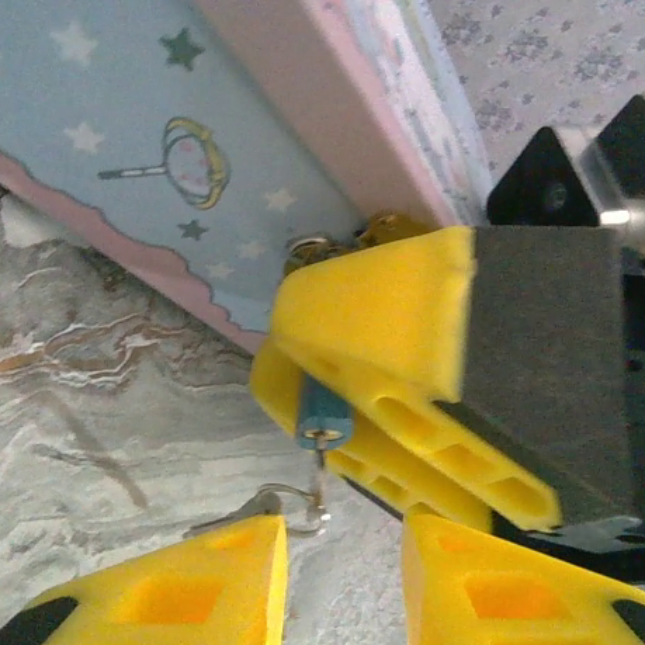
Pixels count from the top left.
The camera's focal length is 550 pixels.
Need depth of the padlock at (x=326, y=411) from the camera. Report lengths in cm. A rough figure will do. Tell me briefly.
Looks like 11 centimeters.

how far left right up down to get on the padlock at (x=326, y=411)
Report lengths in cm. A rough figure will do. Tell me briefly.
0 centimeters to the left and 1 centimeter up to line up with the padlock at (x=326, y=411).

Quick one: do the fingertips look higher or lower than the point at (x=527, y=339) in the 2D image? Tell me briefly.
In the 2D image, the fingertips appear lower than the point at (x=527, y=339).

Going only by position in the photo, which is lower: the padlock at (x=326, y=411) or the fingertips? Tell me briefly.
In the photo, the fingertips appear lower than the padlock at (x=326, y=411).

